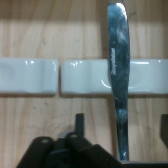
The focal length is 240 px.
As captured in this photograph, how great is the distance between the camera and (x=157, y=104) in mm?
228

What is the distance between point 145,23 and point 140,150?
4.89 inches

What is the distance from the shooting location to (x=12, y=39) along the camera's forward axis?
0.230m

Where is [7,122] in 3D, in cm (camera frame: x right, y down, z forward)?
(-7.1, 3.6, 22.2)

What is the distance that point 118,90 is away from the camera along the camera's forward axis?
216mm

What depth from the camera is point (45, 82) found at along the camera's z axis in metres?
0.217

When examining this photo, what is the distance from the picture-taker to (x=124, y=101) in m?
0.216

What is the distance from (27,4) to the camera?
23.6 cm

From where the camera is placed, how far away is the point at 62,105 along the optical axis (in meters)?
0.227

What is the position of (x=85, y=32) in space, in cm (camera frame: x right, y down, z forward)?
(0.2, -5.1, 23.4)

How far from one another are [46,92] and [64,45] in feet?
0.164

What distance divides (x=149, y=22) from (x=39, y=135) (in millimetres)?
155

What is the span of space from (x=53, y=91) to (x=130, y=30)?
3.85 inches

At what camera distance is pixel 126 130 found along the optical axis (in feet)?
0.709

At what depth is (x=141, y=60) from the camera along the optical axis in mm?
225

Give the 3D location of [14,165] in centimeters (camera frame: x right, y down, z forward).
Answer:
(-6.4, 7.5, 22.0)

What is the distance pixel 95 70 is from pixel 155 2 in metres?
0.097

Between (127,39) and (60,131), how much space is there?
0.351 ft
